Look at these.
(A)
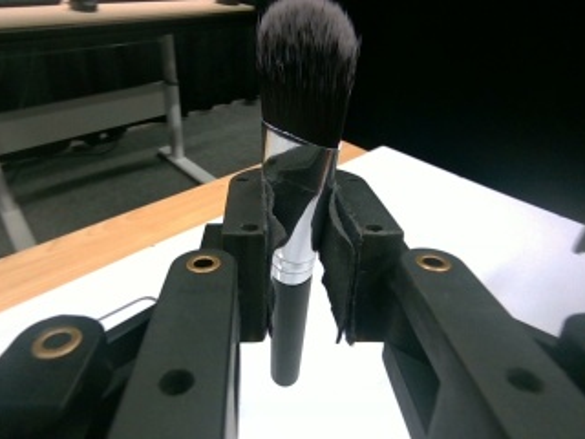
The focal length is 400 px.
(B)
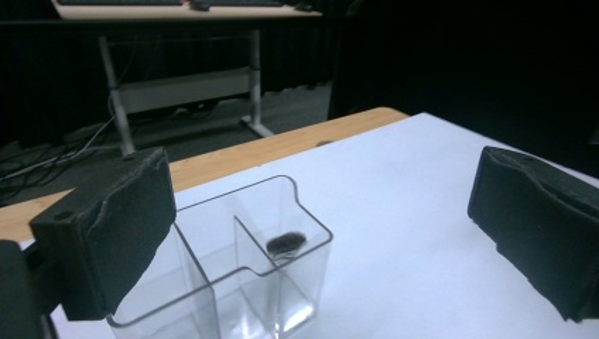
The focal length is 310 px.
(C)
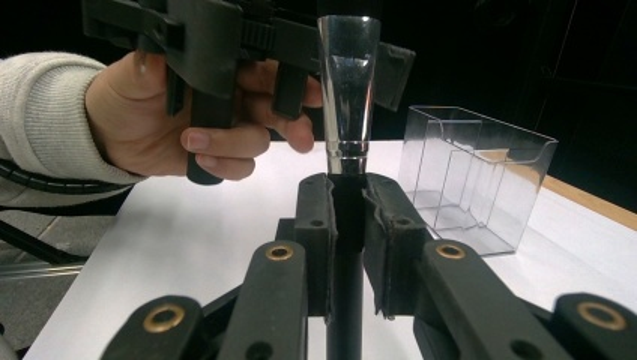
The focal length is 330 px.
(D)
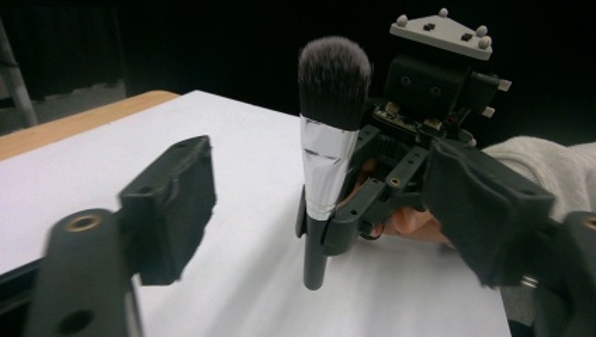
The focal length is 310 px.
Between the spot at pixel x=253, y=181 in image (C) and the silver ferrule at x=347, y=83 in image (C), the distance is 30.7 cm.
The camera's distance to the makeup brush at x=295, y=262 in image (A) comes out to 10.2 cm.
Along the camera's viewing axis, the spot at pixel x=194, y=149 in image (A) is 215.9 cm out.
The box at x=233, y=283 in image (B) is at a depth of 15.5 cm.
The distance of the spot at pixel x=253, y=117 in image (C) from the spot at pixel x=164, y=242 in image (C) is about 13.0 cm.
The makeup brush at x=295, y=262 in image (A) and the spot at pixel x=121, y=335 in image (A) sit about 4.7 cm from each other.
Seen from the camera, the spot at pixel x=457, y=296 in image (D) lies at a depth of 24.7 cm.
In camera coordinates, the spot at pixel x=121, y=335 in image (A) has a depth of 6.7 cm.
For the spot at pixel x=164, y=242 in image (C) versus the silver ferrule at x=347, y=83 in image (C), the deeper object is the spot at pixel x=164, y=242 in image (C).
